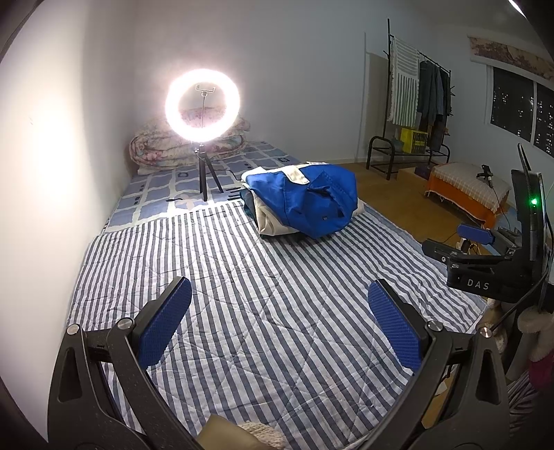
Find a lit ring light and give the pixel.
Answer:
(203,106)

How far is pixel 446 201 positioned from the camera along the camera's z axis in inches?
55.82

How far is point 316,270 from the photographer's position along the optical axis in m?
0.461

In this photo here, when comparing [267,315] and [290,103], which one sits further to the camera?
[290,103]

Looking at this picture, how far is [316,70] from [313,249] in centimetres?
181.7

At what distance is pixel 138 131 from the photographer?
932 millimetres

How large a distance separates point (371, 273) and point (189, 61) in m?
1.730

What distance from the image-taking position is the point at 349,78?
174.3 cm

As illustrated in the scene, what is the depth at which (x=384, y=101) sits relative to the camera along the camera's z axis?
2.006 metres

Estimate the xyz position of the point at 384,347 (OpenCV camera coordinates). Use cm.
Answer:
(18.9, 22.6, 29.4)

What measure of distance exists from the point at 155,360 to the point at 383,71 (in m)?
2.754

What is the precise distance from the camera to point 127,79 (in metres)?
0.900

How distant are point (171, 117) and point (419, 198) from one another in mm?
1775

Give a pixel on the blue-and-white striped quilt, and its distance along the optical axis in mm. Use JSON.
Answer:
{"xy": [242, 283], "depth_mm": 430}

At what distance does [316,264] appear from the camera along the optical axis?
47.5 centimetres

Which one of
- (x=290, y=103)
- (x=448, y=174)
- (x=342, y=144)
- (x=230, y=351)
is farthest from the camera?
(x=342, y=144)

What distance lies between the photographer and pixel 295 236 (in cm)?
57.0

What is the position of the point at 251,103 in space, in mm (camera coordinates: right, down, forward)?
(-216, -947, 1571)

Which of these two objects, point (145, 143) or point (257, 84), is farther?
point (257, 84)
